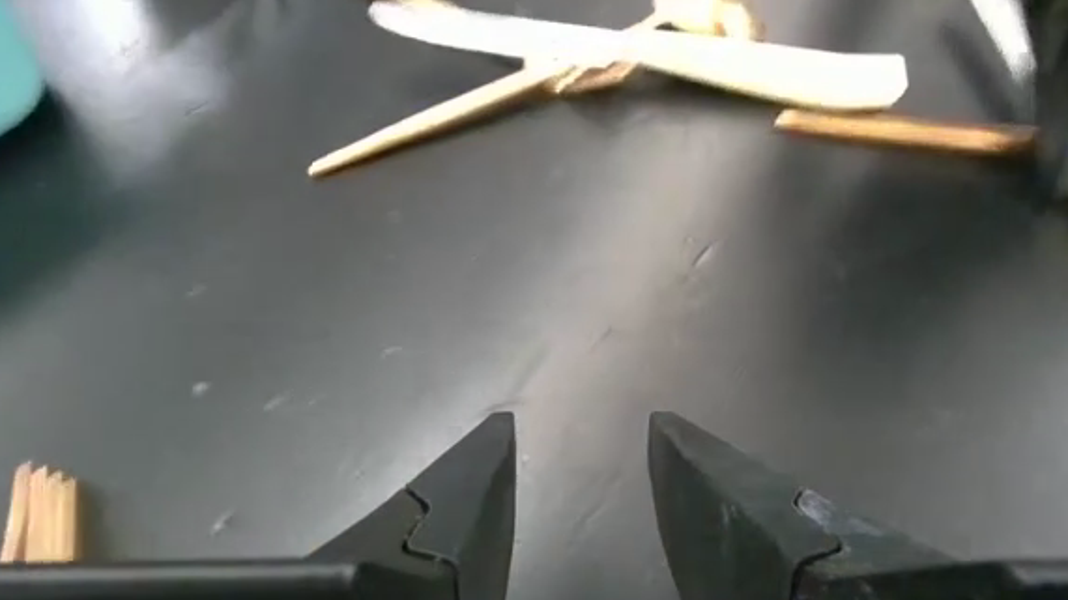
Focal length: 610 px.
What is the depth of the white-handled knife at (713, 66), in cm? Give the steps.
True size ≈ 20.8 cm
Edges: (395, 33), (906, 87)
Size in the image = √((906 - 395)² + (87 - 33)²) = 514 px
Depth = focal length · true size / size in the image = 610 · 20.8 / 514 = 24.7 cm
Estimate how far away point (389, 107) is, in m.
0.25
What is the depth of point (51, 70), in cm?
26.4
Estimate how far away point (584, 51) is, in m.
0.24
